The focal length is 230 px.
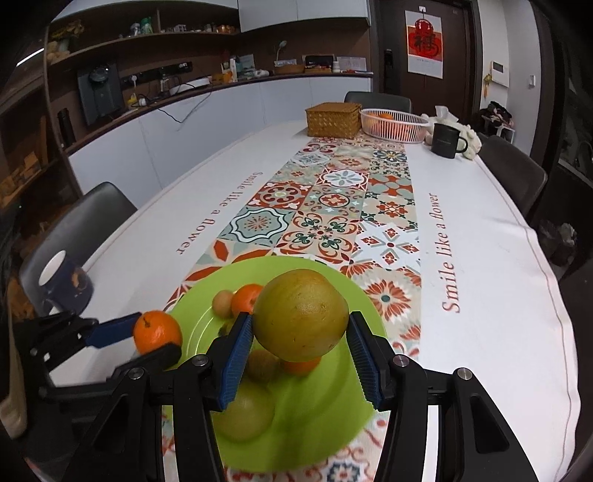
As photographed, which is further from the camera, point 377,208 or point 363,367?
point 377,208

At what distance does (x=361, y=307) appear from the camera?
20.8 centimetres

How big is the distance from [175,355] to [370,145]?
678 millimetres

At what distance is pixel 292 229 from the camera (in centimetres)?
33.4

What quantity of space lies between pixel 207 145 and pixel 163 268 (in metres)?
1.191

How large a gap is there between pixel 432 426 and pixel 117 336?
0.269 meters

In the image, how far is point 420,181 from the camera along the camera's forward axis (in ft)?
1.401

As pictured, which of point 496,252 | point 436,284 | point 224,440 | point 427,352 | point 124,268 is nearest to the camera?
point 224,440

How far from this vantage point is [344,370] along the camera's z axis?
17.5 cm

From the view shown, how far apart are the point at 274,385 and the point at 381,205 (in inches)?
12.51

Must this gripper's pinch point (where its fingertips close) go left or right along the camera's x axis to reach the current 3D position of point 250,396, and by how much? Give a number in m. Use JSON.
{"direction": "left", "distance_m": 0.034}

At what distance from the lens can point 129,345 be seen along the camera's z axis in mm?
205

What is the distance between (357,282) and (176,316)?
20.4 cm

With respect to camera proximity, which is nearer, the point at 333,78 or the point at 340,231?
the point at 340,231

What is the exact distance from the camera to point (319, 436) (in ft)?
0.428

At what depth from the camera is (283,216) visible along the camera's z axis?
0.360 meters

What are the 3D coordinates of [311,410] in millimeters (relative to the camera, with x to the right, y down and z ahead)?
(9, 125, 154)

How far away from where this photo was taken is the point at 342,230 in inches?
12.72

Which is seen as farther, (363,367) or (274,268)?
(274,268)

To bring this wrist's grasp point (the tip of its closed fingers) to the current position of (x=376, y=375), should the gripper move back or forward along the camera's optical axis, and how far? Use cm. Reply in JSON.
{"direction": "back", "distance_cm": 5.8}

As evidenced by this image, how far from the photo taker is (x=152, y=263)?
1.009 feet

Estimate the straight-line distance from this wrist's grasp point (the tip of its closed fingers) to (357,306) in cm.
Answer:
9.8

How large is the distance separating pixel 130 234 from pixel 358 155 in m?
0.570

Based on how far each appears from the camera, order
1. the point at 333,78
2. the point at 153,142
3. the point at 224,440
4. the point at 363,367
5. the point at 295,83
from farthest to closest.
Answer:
1. the point at 295,83
2. the point at 333,78
3. the point at 153,142
4. the point at 224,440
5. the point at 363,367

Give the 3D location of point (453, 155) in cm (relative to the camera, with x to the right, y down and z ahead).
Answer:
(47.3, -30.7, 53.7)

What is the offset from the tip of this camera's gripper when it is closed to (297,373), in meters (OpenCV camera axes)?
(-0.003, 0.058, 0.038)

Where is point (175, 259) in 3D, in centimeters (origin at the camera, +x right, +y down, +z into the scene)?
(-18.7, 0.6, 30.9)
